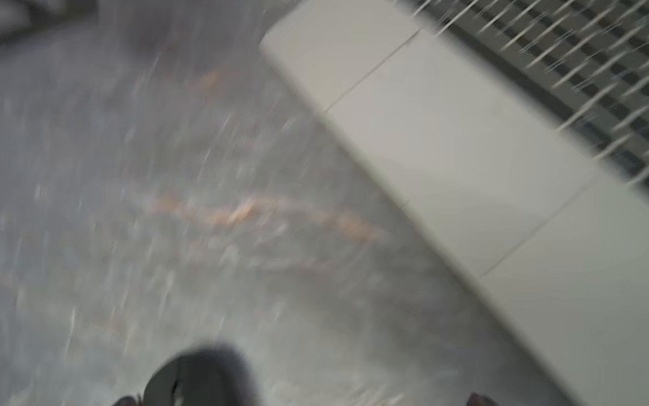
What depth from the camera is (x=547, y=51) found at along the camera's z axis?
237 mm

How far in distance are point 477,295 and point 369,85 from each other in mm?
142

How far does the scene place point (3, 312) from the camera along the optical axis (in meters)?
0.274

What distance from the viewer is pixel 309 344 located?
0.723 feet

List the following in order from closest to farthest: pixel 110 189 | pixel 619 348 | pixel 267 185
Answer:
pixel 619 348 < pixel 267 185 < pixel 110 189

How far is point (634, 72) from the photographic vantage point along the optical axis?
222 millimetres

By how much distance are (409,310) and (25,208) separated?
31.8cm

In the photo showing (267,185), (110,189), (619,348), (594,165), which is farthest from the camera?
(110,189)

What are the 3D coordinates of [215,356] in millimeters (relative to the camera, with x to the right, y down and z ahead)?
(-69, 89, 230)

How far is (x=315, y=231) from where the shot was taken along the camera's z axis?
0.241 meters

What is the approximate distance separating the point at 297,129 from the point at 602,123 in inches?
7.02

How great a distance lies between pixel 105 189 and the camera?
0.289m

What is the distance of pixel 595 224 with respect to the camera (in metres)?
0.202

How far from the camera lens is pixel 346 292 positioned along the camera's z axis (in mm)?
225

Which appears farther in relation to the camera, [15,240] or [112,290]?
[15,240]

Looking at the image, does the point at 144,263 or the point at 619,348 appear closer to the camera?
the point at 619,348

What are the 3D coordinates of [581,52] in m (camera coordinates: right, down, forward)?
(0.149, -0.082, 0.232)

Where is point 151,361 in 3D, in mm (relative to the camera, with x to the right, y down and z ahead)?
(-114, 96, 237)

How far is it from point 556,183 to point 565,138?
2.6 centimetres

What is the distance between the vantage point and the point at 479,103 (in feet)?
0.775

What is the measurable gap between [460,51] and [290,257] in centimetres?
16.6

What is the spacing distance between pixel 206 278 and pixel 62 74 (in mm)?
255

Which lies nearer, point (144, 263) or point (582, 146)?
point (582, 146)
